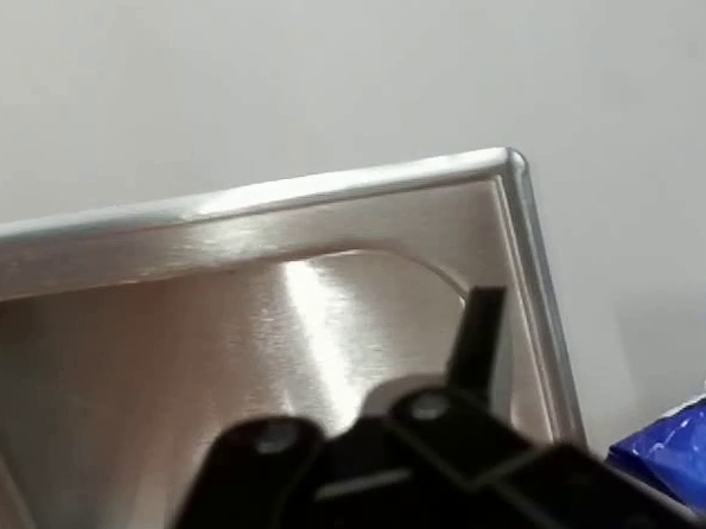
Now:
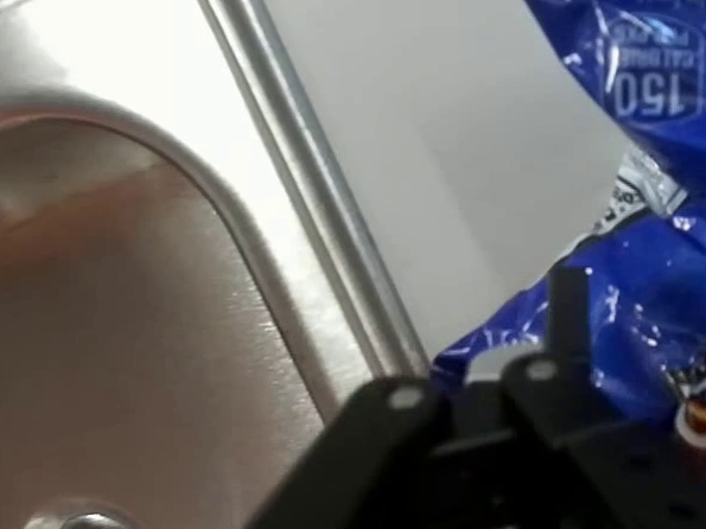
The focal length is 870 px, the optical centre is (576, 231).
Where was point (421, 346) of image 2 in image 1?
[581, 424]
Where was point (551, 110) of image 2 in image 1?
[688, 307]
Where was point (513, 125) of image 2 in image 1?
[664, 309]
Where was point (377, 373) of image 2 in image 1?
[552, 434]
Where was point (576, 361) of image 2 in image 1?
on the gripper
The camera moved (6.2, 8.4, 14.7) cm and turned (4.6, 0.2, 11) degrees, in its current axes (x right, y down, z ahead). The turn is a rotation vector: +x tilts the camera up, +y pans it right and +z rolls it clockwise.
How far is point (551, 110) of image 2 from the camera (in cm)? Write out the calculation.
Match in image 1: (688, 307)
Lens distortion: small
Without the rotation = (688, 307) rotated by (-4.6, -0.2, -11) degrees = (705, 355)
Parallax in y = 355 − 110 = 245 px
Pixels from centre = 355 − 231 = 124 px
Depth = (focal length × move down − pixels from centre × move ahead) ÷ parallax = (870 × 8.4 − 124 × 14.7) ÷ 245 = (7308 − 1822.8) ÷ 245 = 5485.2 ÷ 245 = 22.4 cm
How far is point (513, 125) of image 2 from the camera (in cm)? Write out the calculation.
Match in image 1: (664, 309)
Lens distortion: small
Without the rotation = (664, 309) rotated by (-4.6, -0.2, -11) degrees = (682, 361)
Parallax in y = 361 − 125 = 236 px
Pixels from centre = 361 − 231 = 130 px
Depth = (focal length × move down − pixels from centre × move ahead) ÷ parallax = (870 × 8.4 − 130 × 14.7) ÷ 236 = (7308 − 1911) ÷ 236 = 5397 ÷ 236 = 22.9 cm
